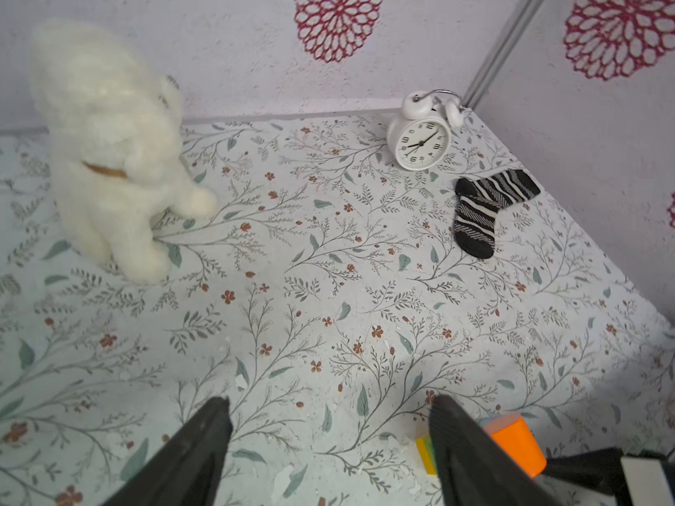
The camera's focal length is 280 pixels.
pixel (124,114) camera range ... 22.1 cm.
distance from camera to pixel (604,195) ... 61.2 cm.
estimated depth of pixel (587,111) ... 60.4 cm.
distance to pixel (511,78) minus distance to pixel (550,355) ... 30.6 cm.
